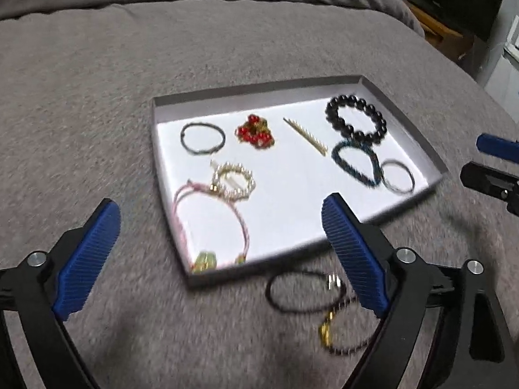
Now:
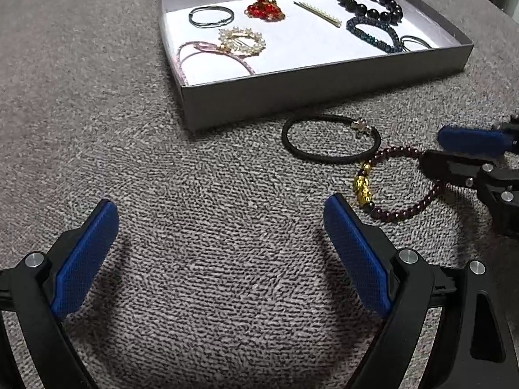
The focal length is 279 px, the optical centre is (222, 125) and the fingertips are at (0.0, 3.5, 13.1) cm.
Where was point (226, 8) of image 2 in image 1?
[218, 128]
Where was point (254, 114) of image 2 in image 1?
[244, 272]
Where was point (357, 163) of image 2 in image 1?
[324, 311]
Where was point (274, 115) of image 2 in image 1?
[260, 270]
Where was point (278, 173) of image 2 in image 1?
[261, 324]
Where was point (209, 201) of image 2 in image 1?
[208, 347]
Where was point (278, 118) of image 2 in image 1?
[264, 272]
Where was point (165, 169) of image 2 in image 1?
[170, 317]
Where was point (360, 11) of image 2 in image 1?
[347, 131]
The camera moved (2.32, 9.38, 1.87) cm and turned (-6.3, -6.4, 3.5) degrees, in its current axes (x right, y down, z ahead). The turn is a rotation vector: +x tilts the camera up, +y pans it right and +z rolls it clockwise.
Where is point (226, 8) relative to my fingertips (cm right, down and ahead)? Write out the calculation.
Same point in image 1: (218, 128)
Lens distortion: too large to triangulate
Estimated depth ≈ 28.1 cm
Right of the camera ≈ 0.5 cm
Down from the camera ≈ -12.5 cm
From the fingertips = (right, down, depth) − fingertips = (0.5, -12.5, 28.1) − (0.0, 3.5, 13.1) = (0.5, -16.0, 15.0) cm
Would closing now pinch that exact spot? no
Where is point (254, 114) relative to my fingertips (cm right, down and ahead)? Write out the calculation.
Same point in image 1: (244, 272)
Lens distortion: too large to triangulate
Estimated depth ≈ 17.3 cm
Right of the camera = (x − centre x) × depth / focal length = (254 − 222) × 17.3 / 279 = 2.0 cm
Down from the camera = (y − centre y) × depth / focal length = (114 − 125) × 17.3 / 279 = -0.7 cm
From the fingertips = (right, down, depth) − fingertips = (2.0, -0.7, 17.3) − (0.0, 3.5, 13.1) = (2.0, -4.2, 4.2) cm
Would closing now pinch that exact spot? no
